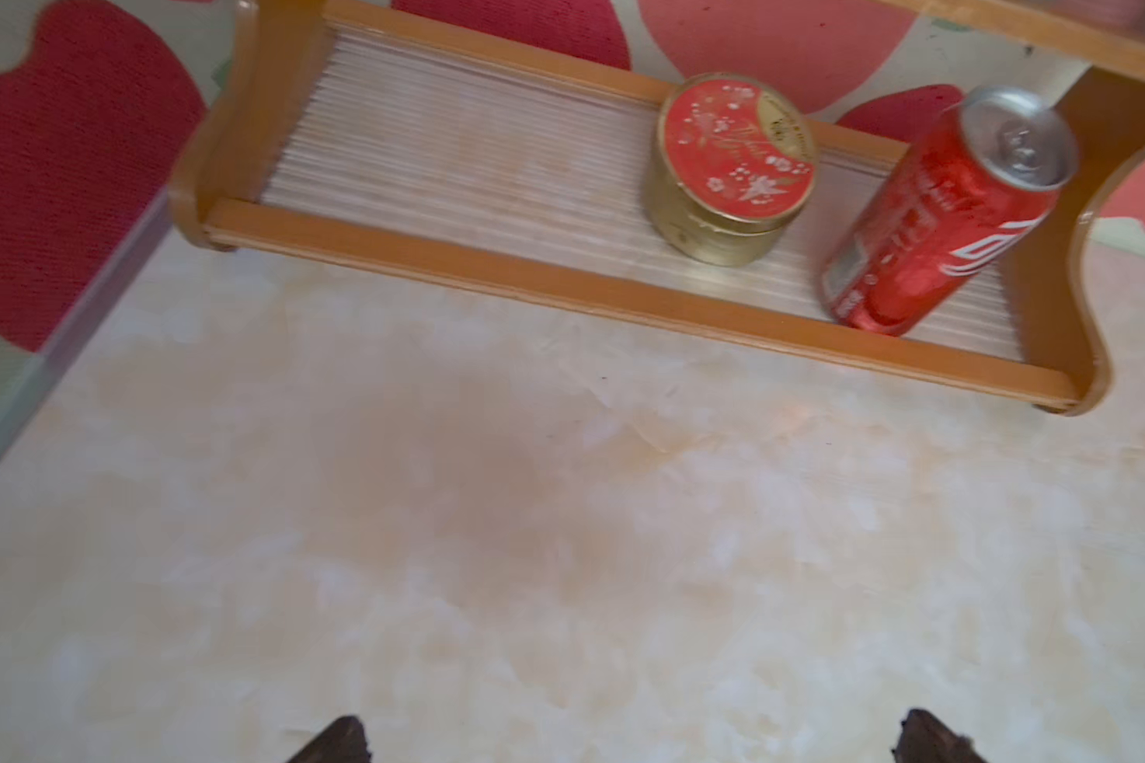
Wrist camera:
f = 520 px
1. open gripper how much for the round red-lidded tin?
a) 9.6 centimetres b) 19.8 centimetres
a
2. Can you tell me whether the round red-lidded tin or the red can is closer to the camera?
a) the round red-lidded tin b) the red can
b
3. How far apart, point to point, are the red can near (x=937, y=220) and the round red-lidded tin near (x=732, y=169)?
a) 43.3 centimetres b) 22.0 centimetres c) 85.4 centimetres d) 11.1 centimetres
d
